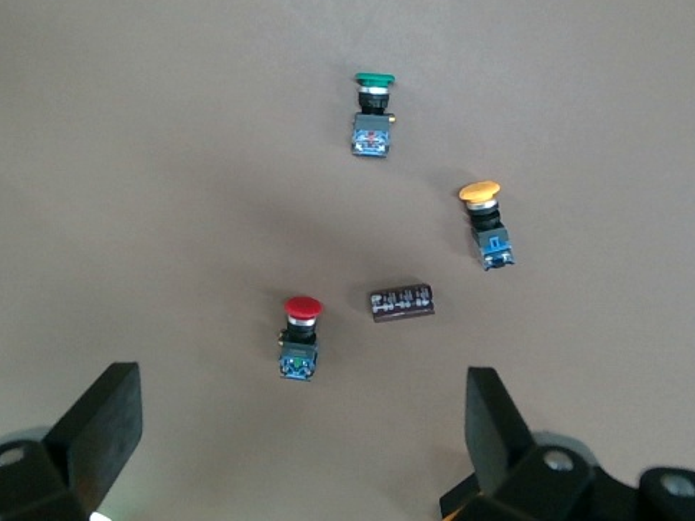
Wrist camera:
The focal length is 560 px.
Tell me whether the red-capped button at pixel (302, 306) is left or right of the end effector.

left

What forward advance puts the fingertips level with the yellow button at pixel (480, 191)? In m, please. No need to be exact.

roughly 0.36 m

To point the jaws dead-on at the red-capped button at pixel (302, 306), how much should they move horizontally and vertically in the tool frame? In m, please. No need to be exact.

0.03 m left, then 0.11 m down

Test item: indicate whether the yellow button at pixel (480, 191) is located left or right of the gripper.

right

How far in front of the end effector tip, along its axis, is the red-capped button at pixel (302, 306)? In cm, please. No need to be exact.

roughly 38 cm

